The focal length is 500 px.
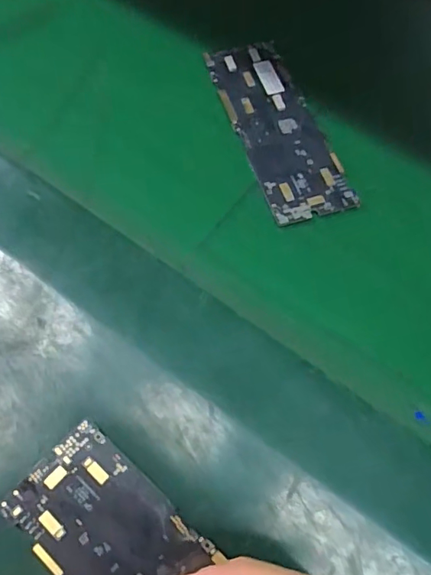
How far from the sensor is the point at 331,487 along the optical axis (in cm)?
18.8

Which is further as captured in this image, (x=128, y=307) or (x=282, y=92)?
(x=282, y=92)

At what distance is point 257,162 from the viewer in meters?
0.265

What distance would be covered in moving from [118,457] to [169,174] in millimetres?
145

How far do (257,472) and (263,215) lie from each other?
12.4 cm

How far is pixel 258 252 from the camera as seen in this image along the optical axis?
0.790 feet

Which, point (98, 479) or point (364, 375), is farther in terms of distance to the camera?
point (364, 375)

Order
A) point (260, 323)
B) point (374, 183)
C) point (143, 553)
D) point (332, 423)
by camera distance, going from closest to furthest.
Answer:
point (143, 553)
point (332, 423)
point (260, 323)
point (374, 183)

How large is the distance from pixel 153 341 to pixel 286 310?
6.3cm

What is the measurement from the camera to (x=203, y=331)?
214mm

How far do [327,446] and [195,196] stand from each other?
0.446 ft

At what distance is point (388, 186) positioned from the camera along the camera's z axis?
26.3 centimetres

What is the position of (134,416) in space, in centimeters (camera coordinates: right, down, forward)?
(-3.2, 5.2, 19.6)

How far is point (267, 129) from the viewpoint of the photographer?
27.2 centimetres

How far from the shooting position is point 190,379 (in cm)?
20.4

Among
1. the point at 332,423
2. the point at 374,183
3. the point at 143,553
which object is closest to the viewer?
the point at 143,553

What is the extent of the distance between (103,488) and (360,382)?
0.368 feet

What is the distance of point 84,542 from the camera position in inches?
6.89

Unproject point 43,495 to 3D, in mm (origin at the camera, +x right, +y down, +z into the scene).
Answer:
(-65, 78, 181)

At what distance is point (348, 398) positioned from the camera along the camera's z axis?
8.02 inches

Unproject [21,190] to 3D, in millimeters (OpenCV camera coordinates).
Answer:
(-95, -47, 243)

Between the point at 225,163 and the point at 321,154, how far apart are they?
0.051m

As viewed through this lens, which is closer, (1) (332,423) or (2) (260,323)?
(1) (332,423)
